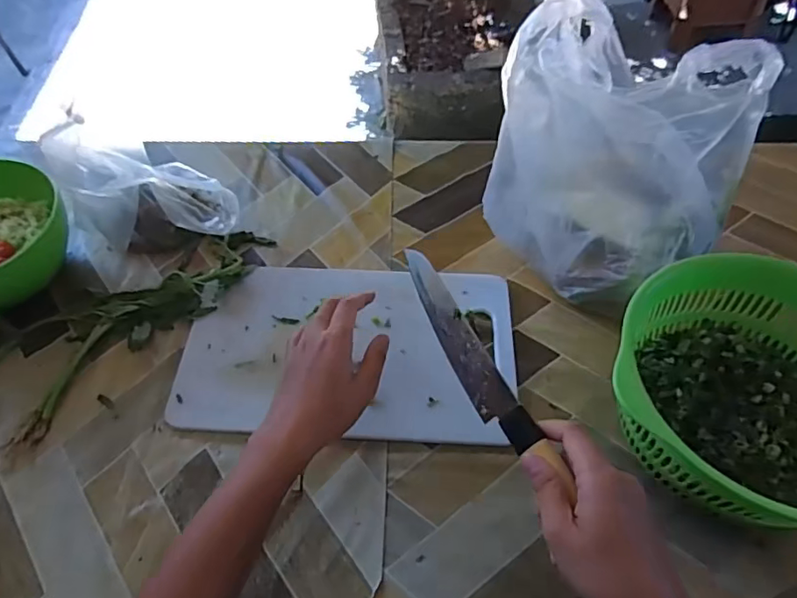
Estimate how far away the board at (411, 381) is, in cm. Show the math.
Edge pixels: (183, 349), (515, 364)
Physical size: about 33.7 cm
Size in pixels = sqrt((515 - 183)^2 + (364 - 349)^2) = 332 px
Focal length: about 540 px
Distance = focal length * physical size / size in pixels = 540 * 33.7 / 332 = 54.8 cm
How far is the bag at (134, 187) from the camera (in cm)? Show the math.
Edge pixels: (56, 125), (151, 283)
Physical size: about 19.9 cm
Size in pixels = sqrt((151 - 56)^2 + (283 - 125)^2) = 184 px
Distance = focal length * physical size / size in pixels = 540 * 19.9 / 184 = 58.4 cm
